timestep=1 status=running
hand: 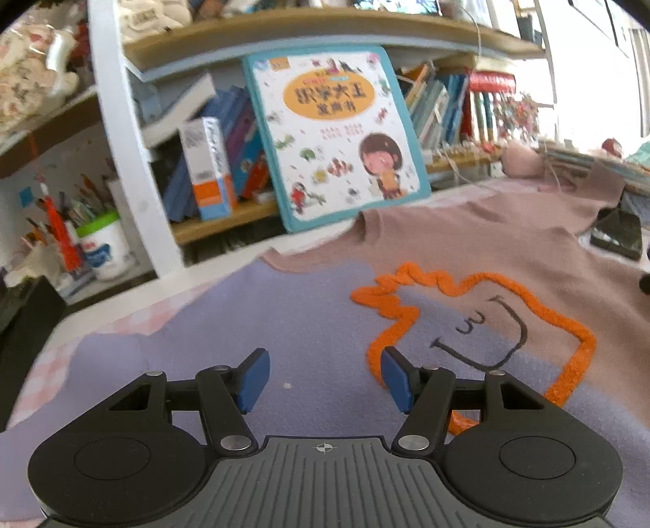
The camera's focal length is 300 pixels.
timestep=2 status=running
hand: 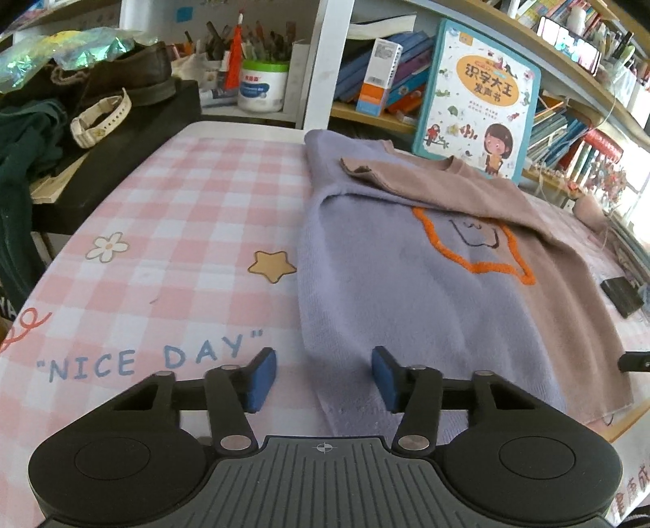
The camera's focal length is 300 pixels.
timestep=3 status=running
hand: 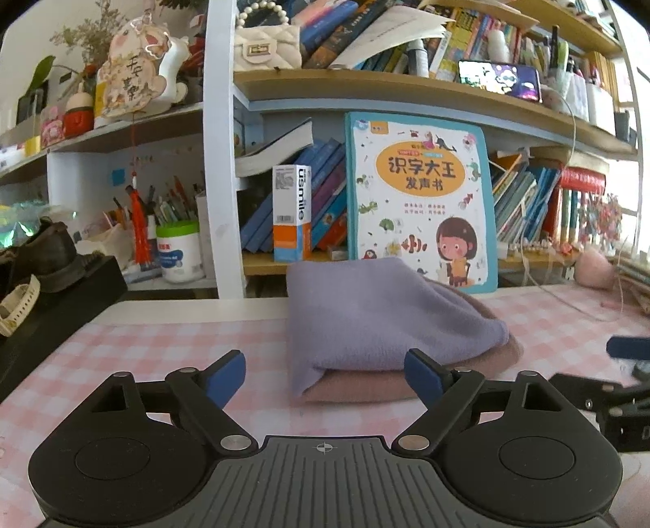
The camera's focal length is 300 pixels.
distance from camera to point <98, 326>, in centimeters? 33.3
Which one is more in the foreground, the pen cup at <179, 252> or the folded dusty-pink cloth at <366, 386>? folded dusty-pink cloth
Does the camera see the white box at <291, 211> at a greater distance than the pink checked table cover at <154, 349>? Yes.
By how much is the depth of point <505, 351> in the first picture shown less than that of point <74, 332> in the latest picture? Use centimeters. 15.2
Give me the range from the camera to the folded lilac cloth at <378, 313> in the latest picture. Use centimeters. 26.0
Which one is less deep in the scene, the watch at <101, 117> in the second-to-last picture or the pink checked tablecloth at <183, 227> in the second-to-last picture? pink checked tablecloth
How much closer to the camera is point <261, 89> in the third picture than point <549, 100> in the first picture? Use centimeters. 13.3
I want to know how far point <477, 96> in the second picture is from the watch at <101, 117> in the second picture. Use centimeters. 60.3
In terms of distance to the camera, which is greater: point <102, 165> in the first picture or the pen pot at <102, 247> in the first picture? point <102, 165> in the first picture
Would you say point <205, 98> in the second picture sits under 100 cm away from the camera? Yes.
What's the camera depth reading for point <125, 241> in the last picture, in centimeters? 50.8
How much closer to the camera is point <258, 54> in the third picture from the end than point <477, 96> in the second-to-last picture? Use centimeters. 7.7
